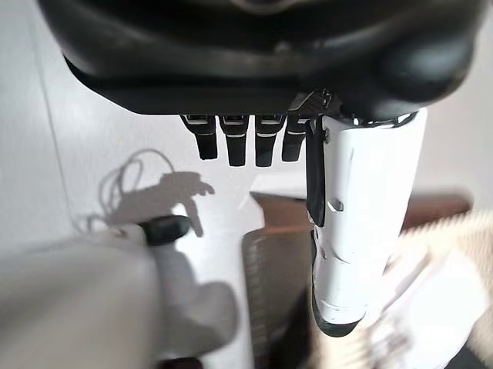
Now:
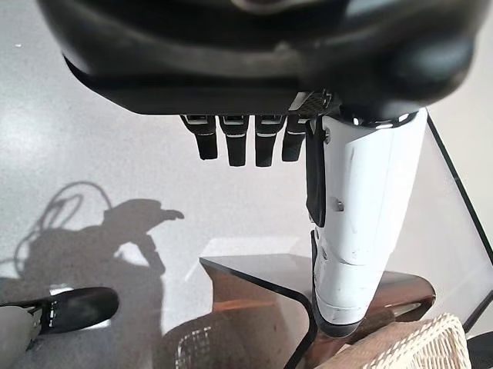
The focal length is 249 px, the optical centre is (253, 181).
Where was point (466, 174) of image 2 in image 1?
out of view
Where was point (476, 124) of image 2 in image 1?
out of view
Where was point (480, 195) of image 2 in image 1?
out of view
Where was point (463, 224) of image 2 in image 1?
out of view
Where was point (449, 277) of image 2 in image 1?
out of view
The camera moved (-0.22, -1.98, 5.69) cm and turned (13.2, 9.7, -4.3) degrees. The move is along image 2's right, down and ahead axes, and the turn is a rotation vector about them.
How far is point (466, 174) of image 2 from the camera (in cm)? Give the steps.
Same point in image 1: out of view, so can't triangulate
Depth by eye ≈ 153.4 cm
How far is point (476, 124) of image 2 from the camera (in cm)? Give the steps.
Same point in image 1: out of view, so can't triangulate
Depth by eye ≈ 145.7 cm
